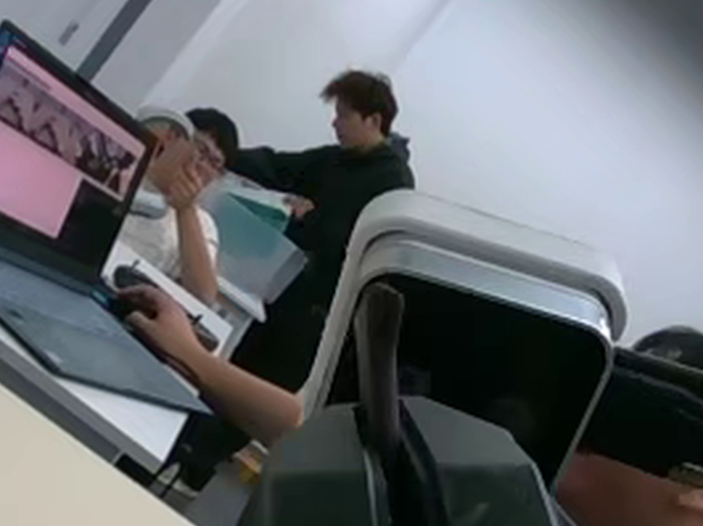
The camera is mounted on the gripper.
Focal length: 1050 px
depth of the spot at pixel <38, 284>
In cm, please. 117.3
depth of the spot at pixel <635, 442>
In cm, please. 17.4
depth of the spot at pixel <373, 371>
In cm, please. 9.1
